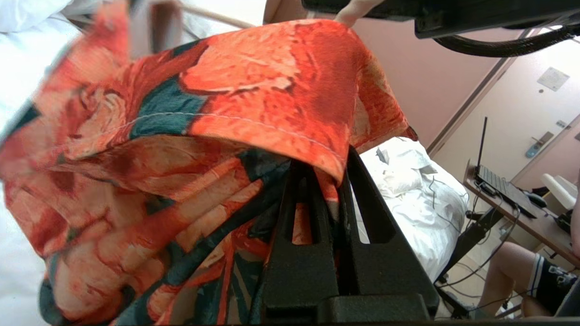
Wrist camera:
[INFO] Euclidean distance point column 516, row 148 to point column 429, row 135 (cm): 105.4
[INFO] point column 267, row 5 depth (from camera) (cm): 249.2
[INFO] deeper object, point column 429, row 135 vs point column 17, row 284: point column 429, row 135
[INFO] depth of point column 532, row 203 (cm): 119.4
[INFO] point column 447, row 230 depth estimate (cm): 110.6
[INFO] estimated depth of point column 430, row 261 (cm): 95.4
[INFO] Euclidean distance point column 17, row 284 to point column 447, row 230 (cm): 116.6
